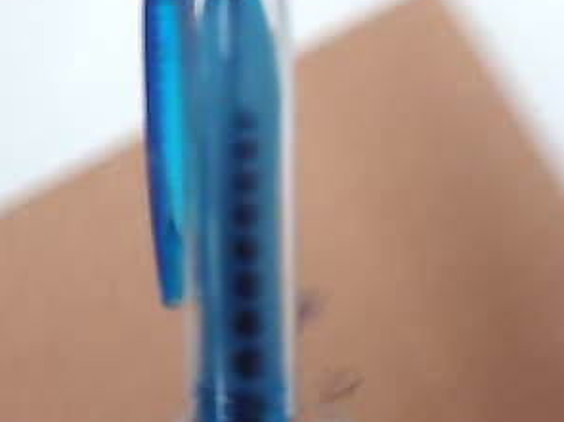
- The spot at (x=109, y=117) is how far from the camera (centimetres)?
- Close to 26.9 centimetres.
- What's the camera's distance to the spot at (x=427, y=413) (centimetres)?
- Depth: 22.5 centimetres.
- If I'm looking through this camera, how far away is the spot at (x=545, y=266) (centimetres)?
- 22.3 centimetres, roughly.
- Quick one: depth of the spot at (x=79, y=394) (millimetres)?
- It's about 252 millimetres away.
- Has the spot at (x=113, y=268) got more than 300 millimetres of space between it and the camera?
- No
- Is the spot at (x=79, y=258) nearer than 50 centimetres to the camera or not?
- Yes
